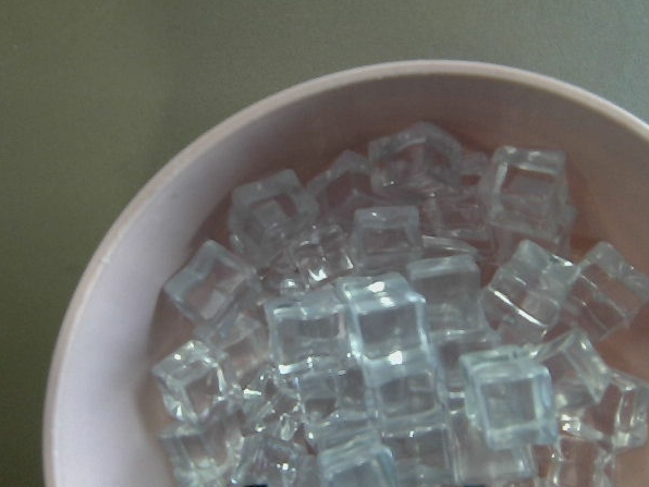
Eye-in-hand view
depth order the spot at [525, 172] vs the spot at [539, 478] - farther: spot at [539, 478]
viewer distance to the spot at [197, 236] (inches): 6.7
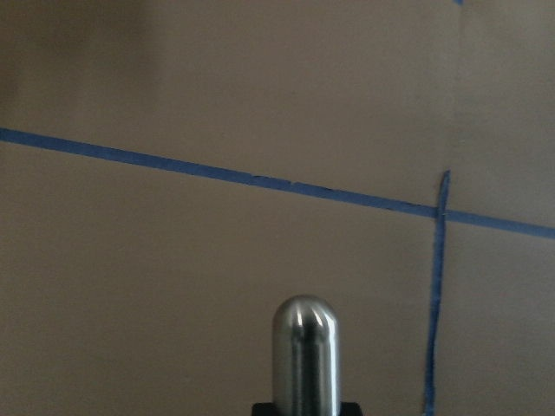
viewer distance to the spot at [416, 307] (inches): 12.1
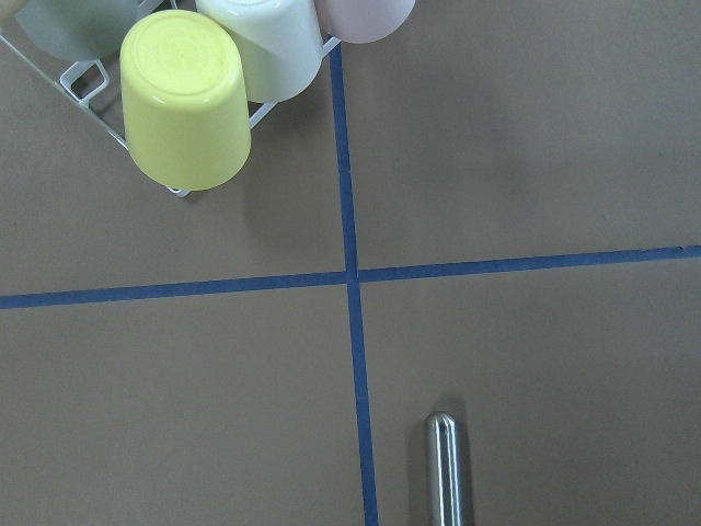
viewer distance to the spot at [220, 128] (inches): 10.7
